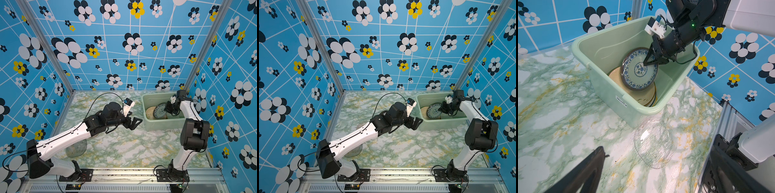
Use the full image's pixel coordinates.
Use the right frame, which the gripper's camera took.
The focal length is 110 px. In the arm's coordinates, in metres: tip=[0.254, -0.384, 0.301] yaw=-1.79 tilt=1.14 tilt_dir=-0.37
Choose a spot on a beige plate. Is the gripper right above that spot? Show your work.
Beige plate: at (616, 77)
Going straight down, the gripper lands at: (623, 170)
Offset right in the picture ≈ -0.079 m
Offset up in the picture ≈ 0.260 m
Picture right, in the arm's axes = (cos(yaw), sin(yaw)) = (cos(-1.79), sin(-1.79)) = (-0.217, -0.976)
Picture up, in the arm's axes = (-sin(yaw), cos(yaw)) = (0.976, -0.217)
Move = offset right * picture right + offset up * picture up = -0.079 * (-0.217, -0.976) + 0.260 * (0.976, -0.217) = (0.271, 0.021) m
Target = tip + move = (0.254, -0.384) + (0.271, 0.021) = (0.525, -0.363) m
Length of the move = sqrt(0.271^2 + 0.021^2) = 0.272 m
Lined up (within 0.02 m)? 0.272 >= 0.02, so no
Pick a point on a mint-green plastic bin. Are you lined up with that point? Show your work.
Mint-green plastic bin: at (603, 49)
Going straight down, the gripper lands at: (623, 170)
Offset right in the picture ≈ -0.124 m
Offset up in the picture ≈ 0.270 m
Picture right, in the arm's axes = (cos(yaw), sin(yaw)) = (cos(-1.79), sin(-1.79)) = (-0.217, -0.976)
Picture up, in the arm's axes = (-sin(yaw), cos(yaw)) = (0.976, -0.217)
Move = offset right * picture right + offset up * picture up = -0.124 * (-0.217, -0.976) + 0.270 * (0.976, -0.217) = (0.290, 0.062) m
Target = tip + move = (0.254, -0.384) + (0.290, 0.062) = (0.544, -0.322) m
Length of the move = sqrt(0.290^2 + 0.062^2) = 0.297 m
Lined up (within 0.02 m)? 0.297 >= 0.02, so no
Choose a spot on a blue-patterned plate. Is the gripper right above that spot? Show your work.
Blue-patterned plate: at (637, 71)
Going straight down, the gripper lands at: (623, 170)
Offset right in the picture ≈ -0.008 m, ignoring height (the point only appears right of the landing spot because of the viewpoint)
Offset up in the picture ≈ 0.264 m
Picture right, in the arm's axes = (cos(yaw), sin(yaw)) = (cos(-1.79), sin(-1.79)) = (-0.217, -0.976)
Picture up, in the arm's axes = (-sin(yaw), cos(yaw)) = (0.976, -0.217)
Move = offset right * picture right + offset up * picture up = -0.008 * (-0.217, -0.976) + 0.264 * (0.976, -0.217) = (0.259, -0.049) m
Target = tip + move = (0.254, -0.384) + (0.259, -0.049) = (0.513, -0.433) m
Length of the move = sqrt(0.259^2 + (-0.049)^2) = 0.264 m
Lined up (within 0.02 m)? 0.264 >= 0.02, so no
